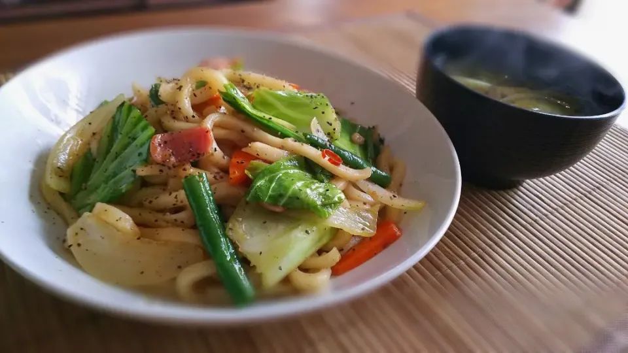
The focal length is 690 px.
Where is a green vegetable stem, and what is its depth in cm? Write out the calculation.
Pixel: (217, 238)
Edges: (190, 176), (244, 304)
Span in pixels = √((244 − 190)² + (304 − 176)²) = 139 px
True span ≈ 6.1 cm
Distance from the camera = focal length × true span / span in pixels = 690 × 6.1 / 139 = 30.3 cm
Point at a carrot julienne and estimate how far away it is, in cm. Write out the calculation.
Pixel: (367, 248)
Edges: (331, 274), (398, 227)
Span in pixels = √((398 − 331)² + (274 − 227)²) = 82 px
True span ≈ 3.8 cm
Distance from the camera = focal length × true span / span in pixels = 690 × 3.8 / 82 = 32.0 cm
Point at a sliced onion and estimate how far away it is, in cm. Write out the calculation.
Pixel: (127, 253)
Edges: (68, 240), (201, 260)
Span in pixels = √((201 − 68)² + (260 − 240)²) = 134 px
True span ≈ 5.8 cm
Distance from the camera = focal length × true span / span in pixels = 690 × 5.8 / 134 = 29.9 cm
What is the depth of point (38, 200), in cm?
33.2
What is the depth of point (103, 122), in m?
0.368
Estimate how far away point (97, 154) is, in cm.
35.7
